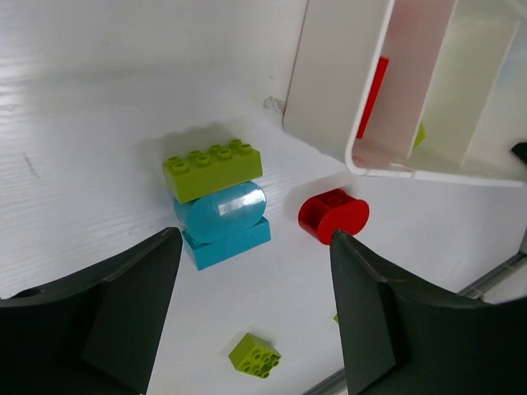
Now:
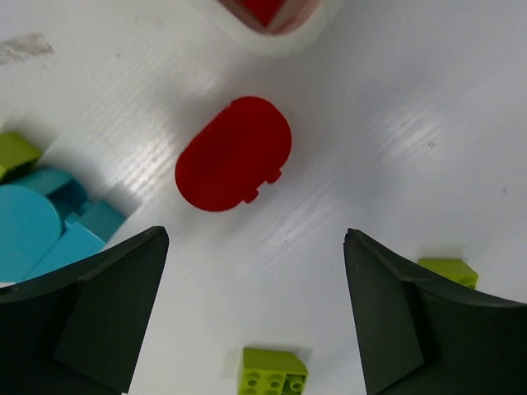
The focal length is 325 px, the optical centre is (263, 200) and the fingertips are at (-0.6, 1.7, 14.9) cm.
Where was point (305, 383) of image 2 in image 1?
[276, 362]
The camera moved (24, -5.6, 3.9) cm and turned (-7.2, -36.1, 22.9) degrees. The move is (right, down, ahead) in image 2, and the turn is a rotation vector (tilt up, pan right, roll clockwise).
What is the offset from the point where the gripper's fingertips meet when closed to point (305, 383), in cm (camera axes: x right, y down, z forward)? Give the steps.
In image 1: (276, 362)
Lens distortion: small
Without the rotation = (276, 362) rotated by (7.2, 36.1, -22.9) degrees = (588, 288)
Disparity in x = 588 - 305 = 283 px
Pixels from centre = 588 - 263 = 325 px
Depth = (focal length * move right - pixels from centre * move ahead) / disparity = (325 * 24 - 325 * 3.9) / 283 = (7800 - 1267.5) / 283 = 6532.5 / 283 = 23.1 cm
Right of the camera ≈ 3.0 cm
Down from the camera ≈ 13.2 cm
From the fingertips = (right, down, depth) - fingertips = (3.0, 13.2, 23.1) - (-0.6, 1.7, 14.9) = (3.6, 11.5, 8.2) cm
If I closed now, would that point be between the fingertips? no
